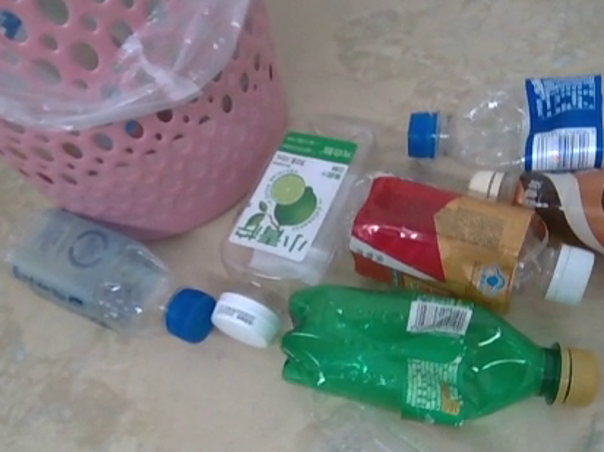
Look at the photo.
So between the green bottle at (414, 354) and the tan cap at (579, 376), which one is the smaller item in reality? Answer in JSON.
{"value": "tan cap"}

With the blue-capped bottle at (579, 123) as the goal, is the required motion of the green bottle at (414, 354) to the left or to the right in the image? Answer in JSON.
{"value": "right"}

Tell me whether the tan cap at (579, 376) is left or right of the green bottle at (414, 354) in the image. Answer in JSON.
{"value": "right"}

If the blue-capped bottle at (579, 123) is your reference, is the tan cap at (579, 376) up or down in this image? Answer in JSON.
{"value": "down"}

